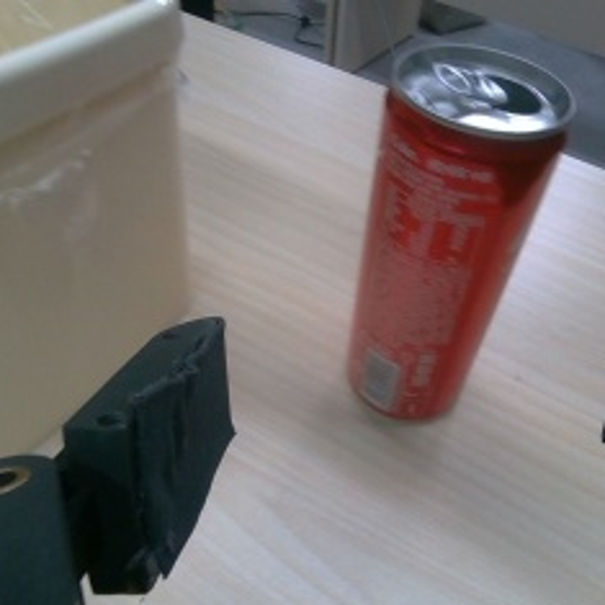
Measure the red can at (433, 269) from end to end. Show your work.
Real size ≈ 14.9 cm
Edges: (393, 416), (494, 49)
Size in the image = √((494 − 393)² + (416 − 49)²) = 381 px
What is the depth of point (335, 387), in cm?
26.3
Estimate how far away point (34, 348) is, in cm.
19.8
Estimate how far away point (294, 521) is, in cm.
21.9
